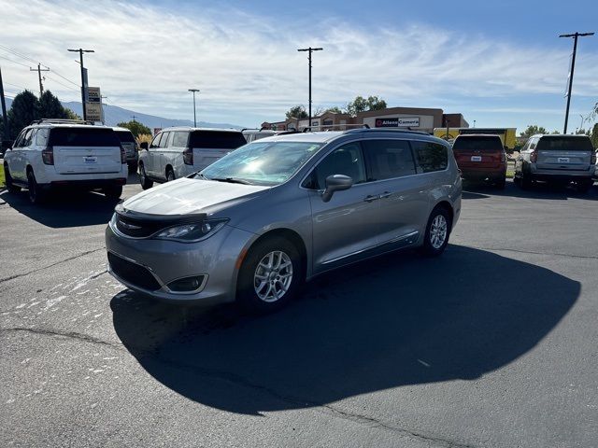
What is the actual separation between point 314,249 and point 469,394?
2.10m

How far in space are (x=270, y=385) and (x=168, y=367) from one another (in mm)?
823

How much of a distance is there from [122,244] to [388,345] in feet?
8.36

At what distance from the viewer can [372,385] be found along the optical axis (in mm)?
3295

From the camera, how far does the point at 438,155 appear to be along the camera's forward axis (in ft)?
22.6

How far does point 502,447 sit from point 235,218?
2.61 meters

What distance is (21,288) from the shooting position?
5.20 meters

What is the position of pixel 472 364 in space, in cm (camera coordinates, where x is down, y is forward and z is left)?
(108, 358, -133)

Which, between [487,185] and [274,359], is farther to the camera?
[487,185]

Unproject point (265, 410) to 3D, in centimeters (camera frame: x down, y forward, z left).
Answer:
(119, 300, 21)

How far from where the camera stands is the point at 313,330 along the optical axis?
4152 millimetres

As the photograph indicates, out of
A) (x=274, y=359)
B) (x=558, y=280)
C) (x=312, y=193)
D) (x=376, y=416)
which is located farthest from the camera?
(x=558, y=280)

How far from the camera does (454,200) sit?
275 inches

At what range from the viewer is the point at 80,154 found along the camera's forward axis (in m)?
10.6

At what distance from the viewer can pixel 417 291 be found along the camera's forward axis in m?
5.22

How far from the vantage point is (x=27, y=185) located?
11531 millimetres

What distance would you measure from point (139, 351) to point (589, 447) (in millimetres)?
3133

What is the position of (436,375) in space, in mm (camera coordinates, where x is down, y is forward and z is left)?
(1108, 3416, -1006)

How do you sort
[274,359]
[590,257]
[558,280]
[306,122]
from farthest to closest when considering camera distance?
[306,122]
[590,257]
[558,280]
[274,359]

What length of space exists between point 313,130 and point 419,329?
3.76m

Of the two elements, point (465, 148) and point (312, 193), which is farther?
point (465, 148)

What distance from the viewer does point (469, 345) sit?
389 centimetres

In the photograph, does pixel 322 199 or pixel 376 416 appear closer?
pixel 376 416
